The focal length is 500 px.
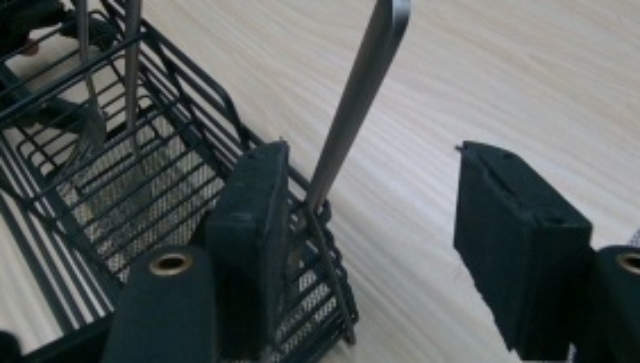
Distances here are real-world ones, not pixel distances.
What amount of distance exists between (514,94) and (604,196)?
8.9cm

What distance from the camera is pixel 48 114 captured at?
13.17 inches

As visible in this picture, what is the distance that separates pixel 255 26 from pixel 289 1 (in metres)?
0.040

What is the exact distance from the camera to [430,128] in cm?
32.2

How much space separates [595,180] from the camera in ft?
0.934

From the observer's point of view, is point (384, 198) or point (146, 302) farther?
point (384, 198)

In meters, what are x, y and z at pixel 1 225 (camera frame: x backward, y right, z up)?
(-0.330, -0.209, -0.029)

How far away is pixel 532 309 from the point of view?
0.075m

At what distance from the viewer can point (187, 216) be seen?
0.304m

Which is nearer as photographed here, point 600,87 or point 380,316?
point 380,316

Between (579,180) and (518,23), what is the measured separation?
0.142 m

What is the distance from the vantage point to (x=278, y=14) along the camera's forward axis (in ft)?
1.342

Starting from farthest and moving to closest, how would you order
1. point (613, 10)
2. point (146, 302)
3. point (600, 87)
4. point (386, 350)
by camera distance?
point (613, 10), point (600, 87), point (386, 350), point (146, 302)

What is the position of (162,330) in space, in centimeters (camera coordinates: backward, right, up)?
(-5.8, -1.8, -1.7)

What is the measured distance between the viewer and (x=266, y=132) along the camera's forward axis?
13.39 inches

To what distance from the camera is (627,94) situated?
31.4cm

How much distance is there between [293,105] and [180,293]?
29.4cm
